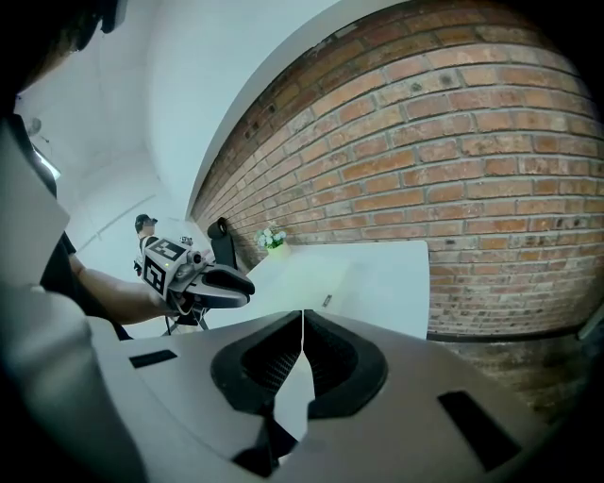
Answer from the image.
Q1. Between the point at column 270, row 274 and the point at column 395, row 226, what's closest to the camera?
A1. It looks like the point at column 395, row 226 is nearer.

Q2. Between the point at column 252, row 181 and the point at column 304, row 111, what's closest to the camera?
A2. It looks like the point at column 304, row 111 is nearer.

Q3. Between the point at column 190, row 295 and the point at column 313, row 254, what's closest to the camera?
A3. It looks like the point at column 190, row 295 is nearer.

